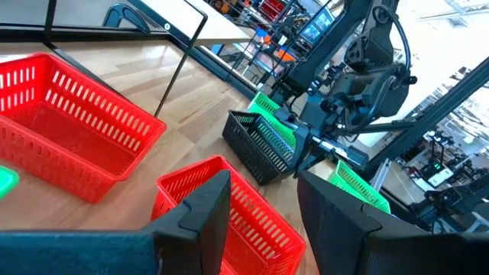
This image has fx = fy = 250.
**Question:** If I wanted my jaws lined up with the bright green basket near 12,176, how far would I slide sideways? Don't use digits.
**Answer:** left: sixteen centimetres

**Question:** If I wanted my jaws lined up with the red basket near 79,137, how far would I slide sideways? Don't use digits.
**Answer:** left: twenty centimetres

**Question:** The bright green basket near 12,176 — how far ahead of the fingertips along the approach axis? Don't use digits.
**Answer:** four centimetres

**Question:** how far is the red basket near 79,137 in front of gripper along the direction its pointing
Don't use digits.
**Answer:** seventeen centimetres

